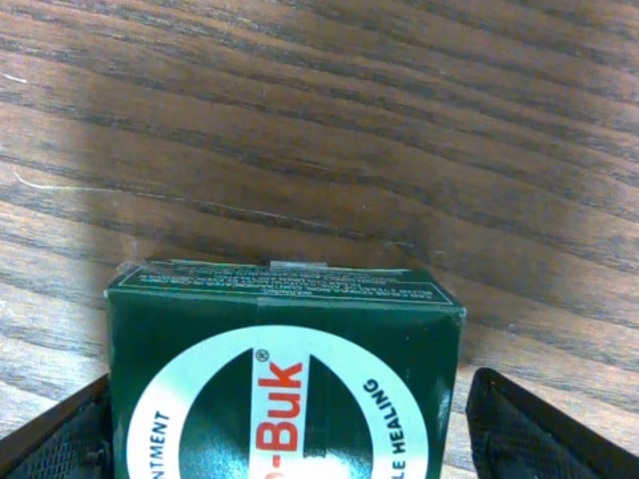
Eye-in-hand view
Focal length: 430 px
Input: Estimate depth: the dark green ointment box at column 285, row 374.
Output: 7.4 cm
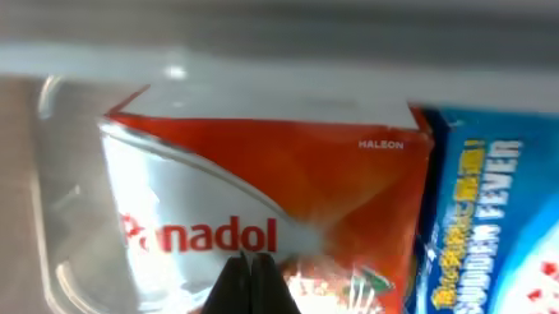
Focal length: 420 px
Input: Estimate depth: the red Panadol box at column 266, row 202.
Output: 9.0 cm
